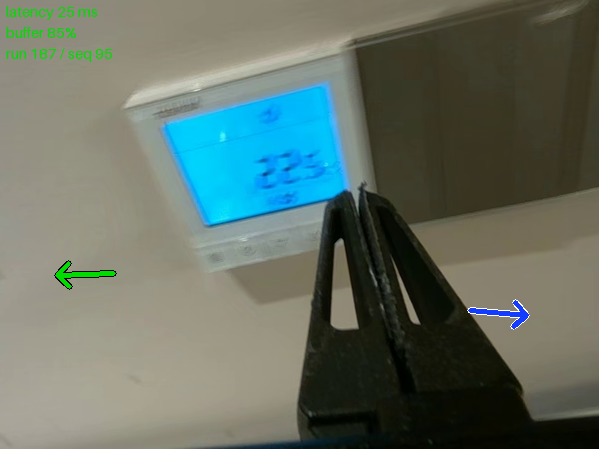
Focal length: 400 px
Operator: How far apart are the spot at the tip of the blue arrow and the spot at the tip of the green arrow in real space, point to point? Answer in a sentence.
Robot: My estimate is 11.0 inches.
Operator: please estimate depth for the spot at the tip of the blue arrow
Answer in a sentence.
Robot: That's 9.8 inches.
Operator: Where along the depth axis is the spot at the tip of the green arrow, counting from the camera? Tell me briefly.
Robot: About 8.5 inches from the camera.
